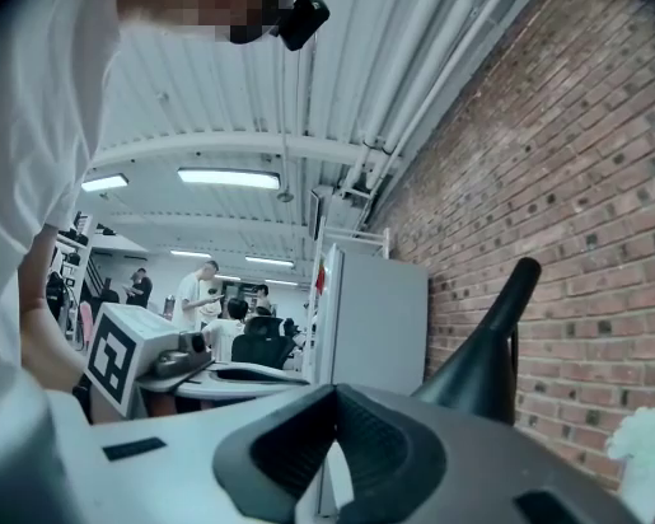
Question: How far off is the spot at pixel (392, 262) from whoever took this picture?
Answer: 0.97 m

Question: Depth of the spot at pixel (205, 163) from the viewer?
Answer: 2.19 m

Question: Please tell me the depth of the spot at pixel (241, 388) as seen from the camera.
Answer: 0.12 m

Question: Could you estimate how much farther the spot at pixel (275, 286) is from the camera than the spot at pixel (330, 182)?
Answer: 1.59 m

Question: What's the z-distance of the spot at pixel (505, 393) from the camera?
Answer: 0.13 m

